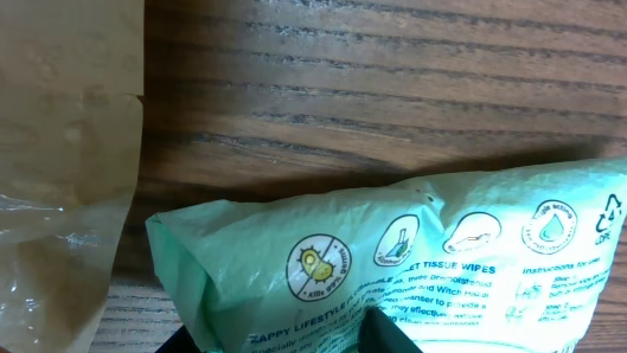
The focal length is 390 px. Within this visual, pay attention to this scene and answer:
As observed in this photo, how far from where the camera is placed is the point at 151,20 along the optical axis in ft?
0.233

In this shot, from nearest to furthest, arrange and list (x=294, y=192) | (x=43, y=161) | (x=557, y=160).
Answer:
(x=43, y=161), (x=294, y=192), (x=557, y=160)

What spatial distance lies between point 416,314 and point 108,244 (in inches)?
2.81

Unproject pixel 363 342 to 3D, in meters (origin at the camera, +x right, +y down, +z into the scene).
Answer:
(0.011, 0.038, 0.088)

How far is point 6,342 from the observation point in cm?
7.0

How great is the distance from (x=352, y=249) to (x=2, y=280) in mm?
66

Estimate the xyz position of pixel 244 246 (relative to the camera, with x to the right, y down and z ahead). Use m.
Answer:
(-0.013, 0.013, 0.071)

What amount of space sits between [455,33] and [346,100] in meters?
0.029

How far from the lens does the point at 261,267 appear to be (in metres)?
0.071

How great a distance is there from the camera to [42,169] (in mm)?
60

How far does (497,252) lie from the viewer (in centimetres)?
8.7

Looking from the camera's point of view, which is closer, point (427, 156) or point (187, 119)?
point (187, 119)

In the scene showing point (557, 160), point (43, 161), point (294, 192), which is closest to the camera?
point (43, 161)

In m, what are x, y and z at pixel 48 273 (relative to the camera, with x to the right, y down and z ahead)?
(-0.051, 0.019, 0.070)

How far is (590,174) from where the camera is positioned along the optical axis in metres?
0.093

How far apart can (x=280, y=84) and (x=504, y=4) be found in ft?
0.177

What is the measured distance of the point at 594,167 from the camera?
95 mm

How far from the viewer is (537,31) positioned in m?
0.095

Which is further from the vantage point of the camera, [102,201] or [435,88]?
[435,88]

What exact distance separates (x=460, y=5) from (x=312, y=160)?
47 mm

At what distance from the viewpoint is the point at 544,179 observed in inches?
3.56

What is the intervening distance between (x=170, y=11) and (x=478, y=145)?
8.0 cm

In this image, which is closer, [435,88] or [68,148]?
[68,148]
